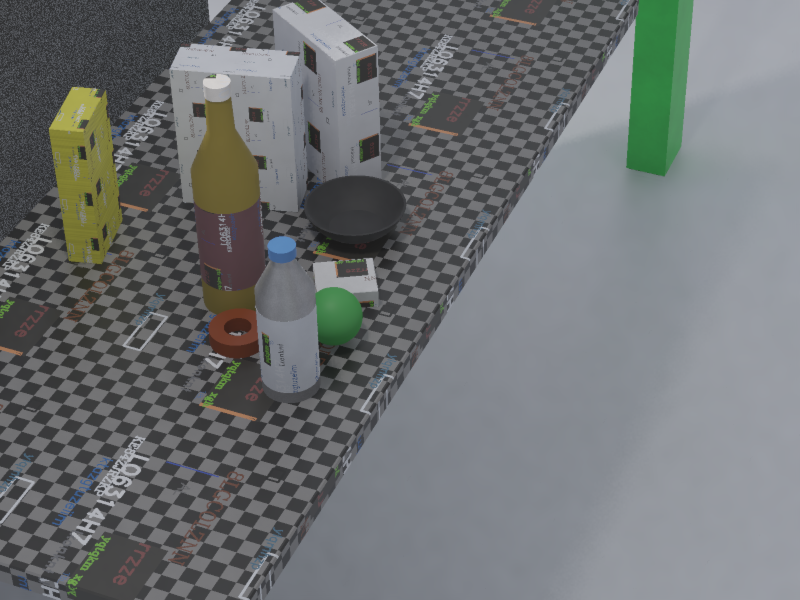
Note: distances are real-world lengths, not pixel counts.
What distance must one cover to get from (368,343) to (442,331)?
1.084 meters

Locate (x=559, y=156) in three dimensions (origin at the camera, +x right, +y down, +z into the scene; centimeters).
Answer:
(30.0, -27.0, 377.1)

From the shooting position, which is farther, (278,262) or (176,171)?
(176,171)

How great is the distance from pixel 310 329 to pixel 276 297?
62 mm

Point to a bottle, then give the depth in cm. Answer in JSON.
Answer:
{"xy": [226, 206], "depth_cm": 223.7}

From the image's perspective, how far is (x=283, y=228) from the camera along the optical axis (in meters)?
2.472

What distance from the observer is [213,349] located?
229.1 centimetres

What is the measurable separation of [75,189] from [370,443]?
94.4 centimetres

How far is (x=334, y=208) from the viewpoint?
8.159 feet

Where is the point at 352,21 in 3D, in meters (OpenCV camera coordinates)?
(-0.068, -0.397, 2.853)

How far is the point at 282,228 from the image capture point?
8.109ft

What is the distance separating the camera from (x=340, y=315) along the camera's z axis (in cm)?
225.2

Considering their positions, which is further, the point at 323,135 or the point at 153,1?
the point at 153,1

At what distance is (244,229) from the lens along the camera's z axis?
7.429ft

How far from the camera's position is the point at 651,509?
9.964ft

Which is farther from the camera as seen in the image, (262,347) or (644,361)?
(644,361)

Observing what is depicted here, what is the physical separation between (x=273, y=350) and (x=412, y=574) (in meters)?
0.856

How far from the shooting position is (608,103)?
3.908m
